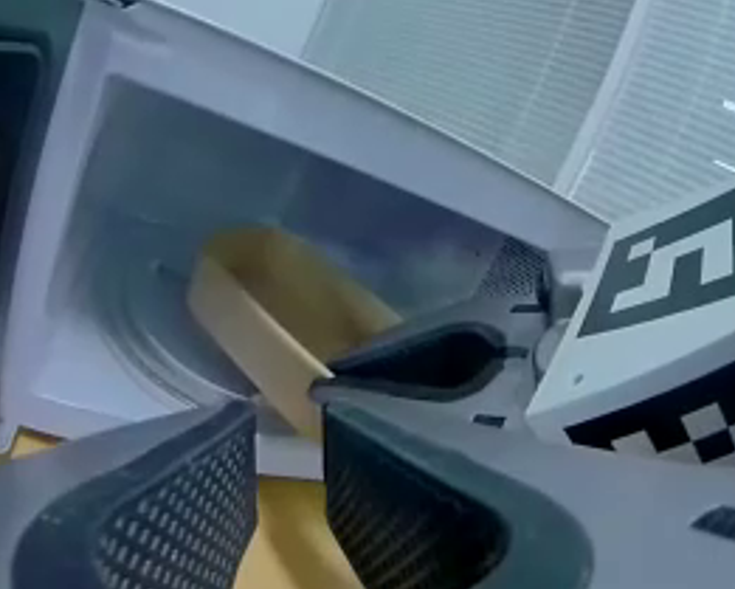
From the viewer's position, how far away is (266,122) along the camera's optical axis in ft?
0.51

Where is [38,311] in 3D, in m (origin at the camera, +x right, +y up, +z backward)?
(-0.152, -0.015, -0.165)

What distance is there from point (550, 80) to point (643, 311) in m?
1.00

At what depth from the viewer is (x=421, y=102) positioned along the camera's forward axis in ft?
3.71

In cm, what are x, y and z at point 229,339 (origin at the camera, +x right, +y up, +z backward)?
(-7.9, -2.8, -24.2)

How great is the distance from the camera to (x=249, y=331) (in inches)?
9.17

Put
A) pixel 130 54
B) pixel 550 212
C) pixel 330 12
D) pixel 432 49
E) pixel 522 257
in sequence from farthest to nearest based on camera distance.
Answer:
pixel 330 12, pixel 432 49, pixel 522 257, pixel 550 212, pixel 130 54

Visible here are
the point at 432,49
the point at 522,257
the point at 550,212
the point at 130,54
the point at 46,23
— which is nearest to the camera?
the point at 46,23

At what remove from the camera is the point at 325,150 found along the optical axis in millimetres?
171

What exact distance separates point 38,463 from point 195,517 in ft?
0.12

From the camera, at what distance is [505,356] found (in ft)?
0.58

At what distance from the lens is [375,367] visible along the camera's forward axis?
213 millimetres

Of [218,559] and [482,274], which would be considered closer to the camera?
[218,559]

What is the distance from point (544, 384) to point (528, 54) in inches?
41.97

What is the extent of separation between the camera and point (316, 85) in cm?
15.2

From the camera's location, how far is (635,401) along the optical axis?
94mm

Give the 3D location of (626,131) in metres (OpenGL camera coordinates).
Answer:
(0.554, 0.312, -0.802)

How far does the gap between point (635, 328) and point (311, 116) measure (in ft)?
0.44

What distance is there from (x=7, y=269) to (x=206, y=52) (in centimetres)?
11.8

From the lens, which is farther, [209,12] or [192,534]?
[209,12]

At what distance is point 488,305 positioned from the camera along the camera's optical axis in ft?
0.67

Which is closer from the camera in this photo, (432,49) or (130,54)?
(130,54)

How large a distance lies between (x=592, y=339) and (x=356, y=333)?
0.20 metres
